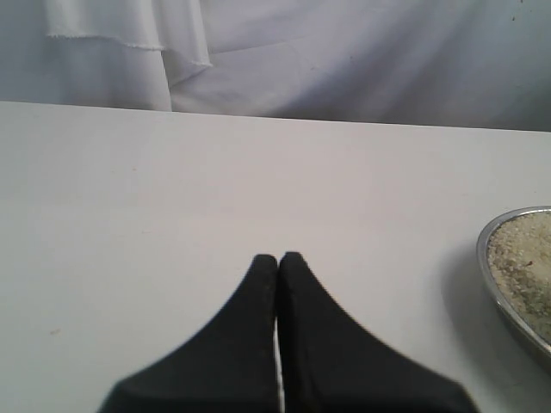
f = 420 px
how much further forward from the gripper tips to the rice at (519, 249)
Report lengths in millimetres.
Moving straight along its axis, the tool tip reaches the level of the rice at (519, 249) after 222 mm.

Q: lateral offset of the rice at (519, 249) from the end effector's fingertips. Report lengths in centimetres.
To line the gripper up with the rice at (519, 249), it needs to move 20.7 cm right.

